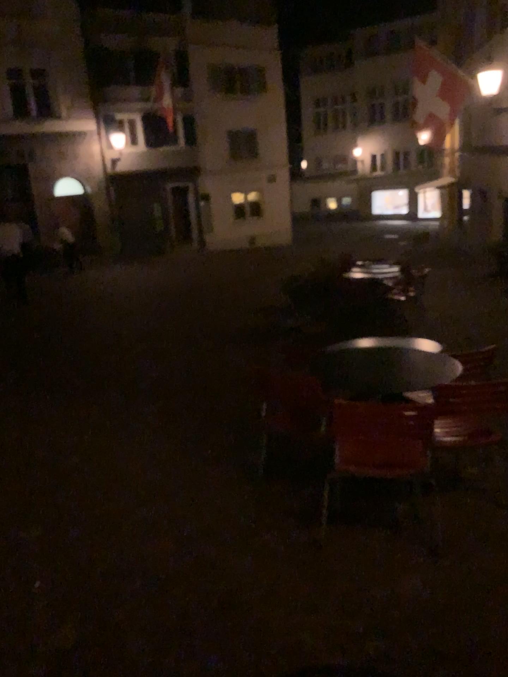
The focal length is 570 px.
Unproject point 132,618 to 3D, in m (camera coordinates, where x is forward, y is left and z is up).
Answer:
(2.27, 0.48, -1.14)

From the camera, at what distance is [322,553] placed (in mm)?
2660

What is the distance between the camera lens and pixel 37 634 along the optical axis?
220cm

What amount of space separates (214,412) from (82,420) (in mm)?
1041

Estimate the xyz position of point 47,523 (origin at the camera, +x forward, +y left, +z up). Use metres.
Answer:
(3.00, 1.08, -1.01)

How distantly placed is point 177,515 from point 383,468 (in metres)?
1.12

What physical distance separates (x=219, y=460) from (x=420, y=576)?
63.2 inches

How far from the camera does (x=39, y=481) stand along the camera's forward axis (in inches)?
137

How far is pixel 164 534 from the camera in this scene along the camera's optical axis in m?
2.87

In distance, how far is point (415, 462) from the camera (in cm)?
268

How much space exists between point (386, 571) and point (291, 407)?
37.3 inches

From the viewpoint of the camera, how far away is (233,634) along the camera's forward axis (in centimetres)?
216

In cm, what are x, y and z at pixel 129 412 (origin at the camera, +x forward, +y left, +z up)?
(464, 100, -66)

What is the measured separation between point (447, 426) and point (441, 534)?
53 cm

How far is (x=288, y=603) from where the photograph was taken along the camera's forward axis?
2.32m

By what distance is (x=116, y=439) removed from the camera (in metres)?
4.12

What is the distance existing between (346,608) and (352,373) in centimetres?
119

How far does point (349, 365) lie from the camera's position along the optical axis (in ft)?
10.1
